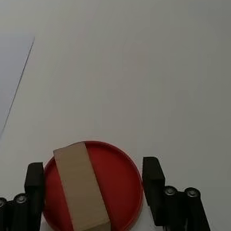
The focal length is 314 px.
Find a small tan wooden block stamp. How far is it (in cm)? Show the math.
Pixel: (79, 189)
Edges: (64, 196), (98, 186)
Apparent size = sqrt((98 - 64)^2 + (196 - 186)^2) = 35 px
True size: about 1.9 cm
Distance = focal length * true size / apparent size = 314 * 1.9 / 35 = 17.0 cm
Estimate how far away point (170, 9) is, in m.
0.307
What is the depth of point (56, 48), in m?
0.278
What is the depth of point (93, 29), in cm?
29.1
